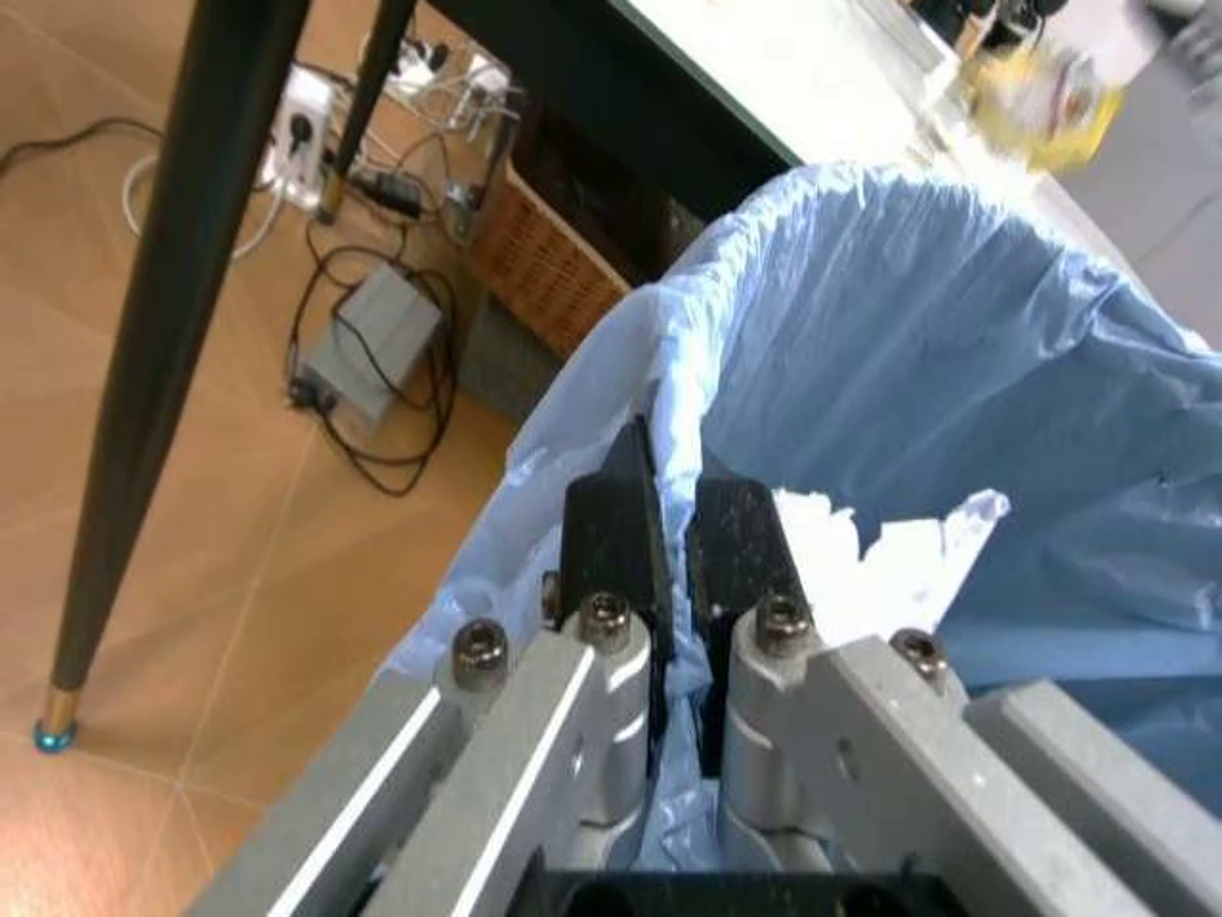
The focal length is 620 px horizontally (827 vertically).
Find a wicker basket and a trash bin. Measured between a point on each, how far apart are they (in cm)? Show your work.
Wicker basket: at (531, 258), depth ≈ 105.3 cm
Trash bin: at (871, 339), depth ≈ 21.7 cm
Offset across the image ≈ 31.1 cm
Depth offset = 105.3 - 21.7 = 83.6 cm
Distance = √(offset across the image² + depth offset²) = √(31.1² + 83.6²) = 89.2 cm
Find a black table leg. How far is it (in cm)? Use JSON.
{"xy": [239, 39], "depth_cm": 32.0}
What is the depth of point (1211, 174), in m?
1.47
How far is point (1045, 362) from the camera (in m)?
0.21
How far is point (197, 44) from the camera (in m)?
0.32
